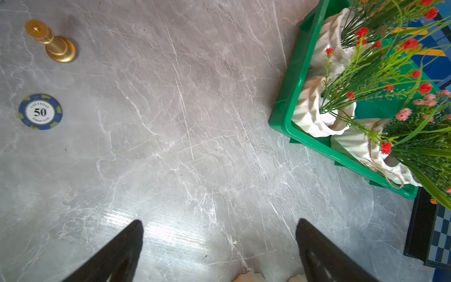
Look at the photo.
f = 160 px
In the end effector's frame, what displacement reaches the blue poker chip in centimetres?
21.9 centimeters to the left, 3.3 centimeters up and 12.4 centimeters forward
